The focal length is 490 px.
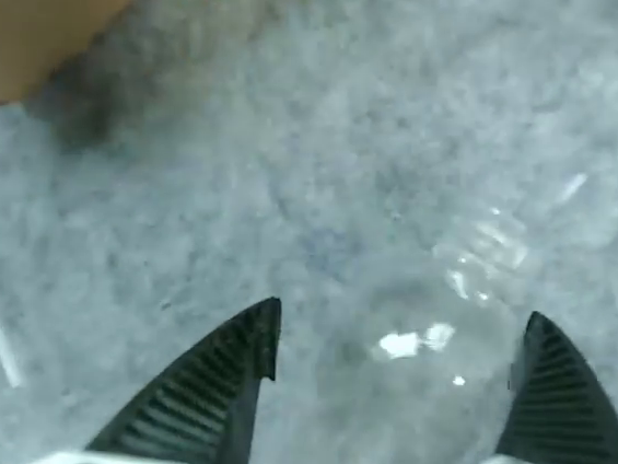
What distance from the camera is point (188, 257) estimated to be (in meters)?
0.136

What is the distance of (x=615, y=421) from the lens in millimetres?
81

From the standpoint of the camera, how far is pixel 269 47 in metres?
0.113

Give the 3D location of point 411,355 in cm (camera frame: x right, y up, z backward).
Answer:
(2.7, -3.2, -12.9)

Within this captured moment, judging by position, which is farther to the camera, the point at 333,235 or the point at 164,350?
the point at 164,350

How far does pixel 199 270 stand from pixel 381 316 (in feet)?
0.167

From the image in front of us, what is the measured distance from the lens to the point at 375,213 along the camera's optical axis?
11.9 cm

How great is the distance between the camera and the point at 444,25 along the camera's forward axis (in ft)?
0.337

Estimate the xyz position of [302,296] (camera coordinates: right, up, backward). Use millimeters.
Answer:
(-2, -17, -131)

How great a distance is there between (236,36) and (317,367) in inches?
3.46

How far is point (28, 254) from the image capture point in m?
0.149

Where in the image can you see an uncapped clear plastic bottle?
(465, 289)

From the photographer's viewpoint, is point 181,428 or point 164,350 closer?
point 181,428

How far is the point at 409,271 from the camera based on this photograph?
0.122 meters

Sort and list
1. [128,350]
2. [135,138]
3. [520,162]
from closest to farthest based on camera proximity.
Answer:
[520,162] < [135,138] < [128,350]

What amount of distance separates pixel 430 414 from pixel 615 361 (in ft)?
0.156

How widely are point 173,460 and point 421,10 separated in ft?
0.318

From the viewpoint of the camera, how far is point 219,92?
12.0cm
